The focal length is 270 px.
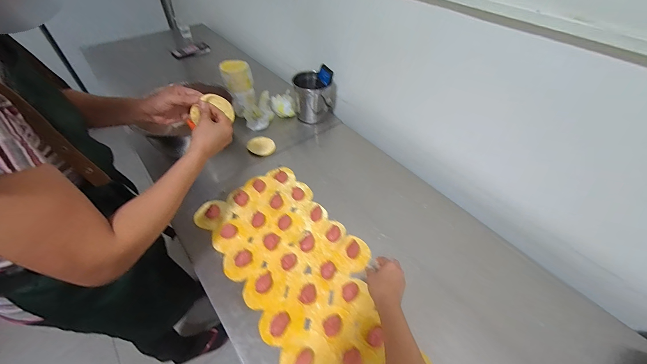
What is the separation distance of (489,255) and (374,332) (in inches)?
16.42

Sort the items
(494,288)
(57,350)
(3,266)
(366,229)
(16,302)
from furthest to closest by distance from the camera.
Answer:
1. (57,350)
2. (366,229)
3. (494,288)
4. (16,302)
5. (3,266)

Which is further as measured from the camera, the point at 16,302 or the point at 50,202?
the point at 16,302

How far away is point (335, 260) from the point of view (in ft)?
1.966

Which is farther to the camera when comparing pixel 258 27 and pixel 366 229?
pixel 258 27

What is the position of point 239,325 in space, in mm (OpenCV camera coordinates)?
(-158, 272, 518)

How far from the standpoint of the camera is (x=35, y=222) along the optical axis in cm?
30.8

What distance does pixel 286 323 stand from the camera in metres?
0.506

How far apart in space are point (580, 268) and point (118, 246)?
95.7 cm

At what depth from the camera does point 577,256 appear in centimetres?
67.4

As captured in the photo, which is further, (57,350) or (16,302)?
(57,350)

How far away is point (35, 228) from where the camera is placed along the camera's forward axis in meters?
0.309

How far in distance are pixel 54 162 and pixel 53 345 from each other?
128.7 centimetres

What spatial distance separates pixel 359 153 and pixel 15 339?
164.1 cm

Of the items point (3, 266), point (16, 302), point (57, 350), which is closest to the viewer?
point (3, 266)

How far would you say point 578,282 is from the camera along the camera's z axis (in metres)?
0.654

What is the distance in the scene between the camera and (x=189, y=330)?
3.703 ft

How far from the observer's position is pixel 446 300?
2.411ft

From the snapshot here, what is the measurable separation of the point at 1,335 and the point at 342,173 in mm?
1557

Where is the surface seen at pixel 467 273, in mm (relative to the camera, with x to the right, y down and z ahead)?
(385, 243, 733)

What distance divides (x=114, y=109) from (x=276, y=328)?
21.52 inches

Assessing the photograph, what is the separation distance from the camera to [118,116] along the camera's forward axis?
579 mm

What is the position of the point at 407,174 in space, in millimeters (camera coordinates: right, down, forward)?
(265, -24, 868)
